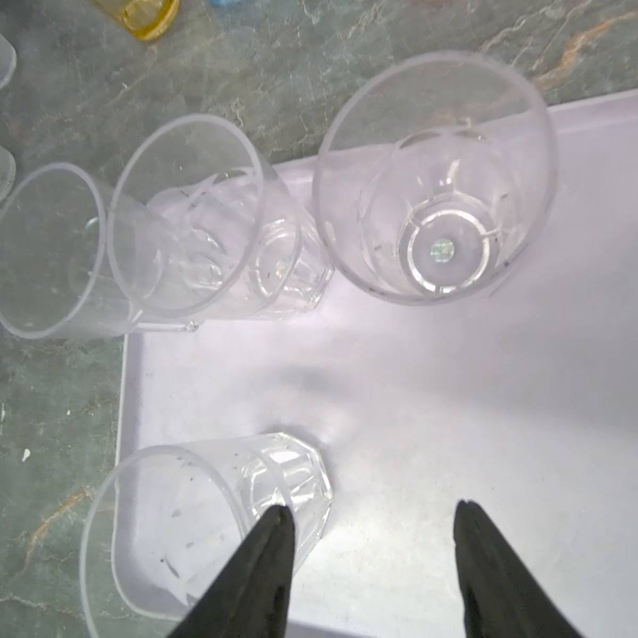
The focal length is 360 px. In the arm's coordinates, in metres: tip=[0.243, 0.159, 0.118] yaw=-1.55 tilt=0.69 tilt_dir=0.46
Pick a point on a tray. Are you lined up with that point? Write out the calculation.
Tray: at (618, 397)
Spot straight below the gripper: (435, 443)
Offset right in the image ≈ 0.090 m
Offset up in the image ≈ 0.025 m
Image right, in the arm's axes = (cos(yaw), sin(yaw)) = (cos(-1.55), sin(-1.55)) = (0.021, -1.000)
Image up, in the arm's axes = (-sin(yaw), cos(yaw)) = (1.000, 0.021)
Move = offset right · image right + offset up · image up = 0.090 · (0.021, -1.000) + 0.025 · (1.000, 0.021) = (0.027, -0.089) m
Target = tip + move = (0.243, 0.159) + (0.027, -0.089) = (0.270, 0.070) m
Distance to move = √(0.027² + (-0.089)²) = 0.093 m
Lined up (within 0.02 m)? 0.093 ≥ 0.02, so no
